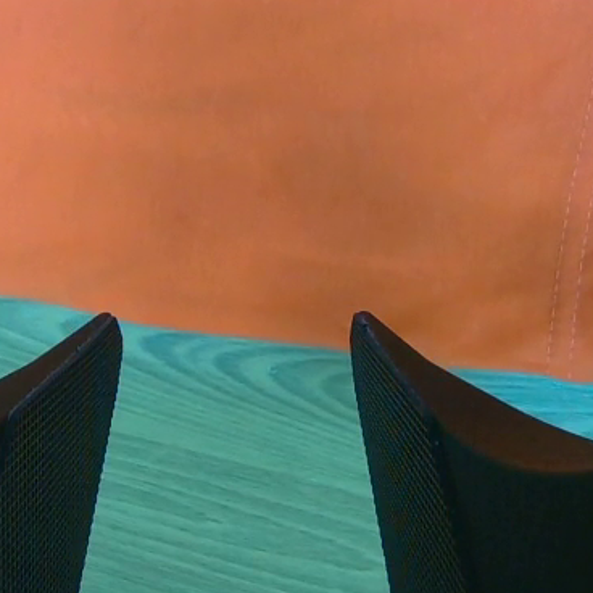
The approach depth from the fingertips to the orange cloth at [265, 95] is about 8.6 cm.
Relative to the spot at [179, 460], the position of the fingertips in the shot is higher.
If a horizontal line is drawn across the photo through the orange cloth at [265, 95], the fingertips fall below it.
